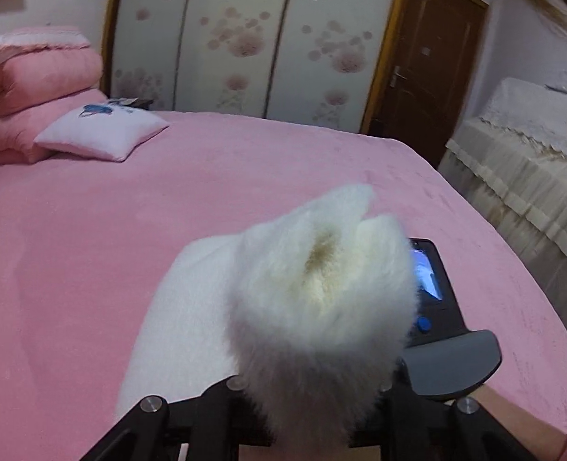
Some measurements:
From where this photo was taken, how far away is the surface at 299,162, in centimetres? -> Roughly 104.2 centimetres from the viewpoint.
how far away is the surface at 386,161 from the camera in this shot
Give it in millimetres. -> Somewhere near 1280 millimetres.
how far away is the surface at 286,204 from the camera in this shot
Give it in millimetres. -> Somewhere near 743 millimetres.
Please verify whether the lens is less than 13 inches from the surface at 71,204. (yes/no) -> no
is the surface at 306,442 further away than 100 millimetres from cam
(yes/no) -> no
